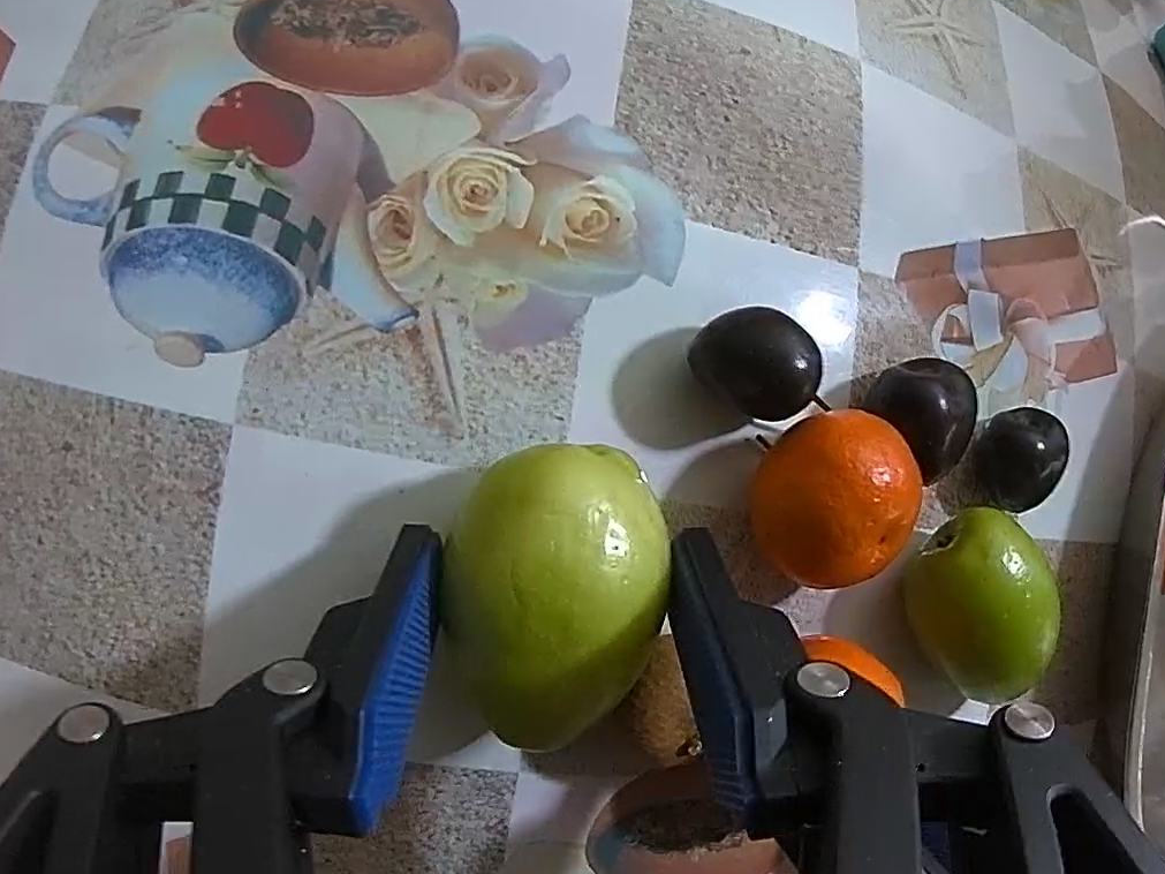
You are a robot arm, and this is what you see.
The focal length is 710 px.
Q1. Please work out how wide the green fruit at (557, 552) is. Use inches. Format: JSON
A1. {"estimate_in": 1.4}

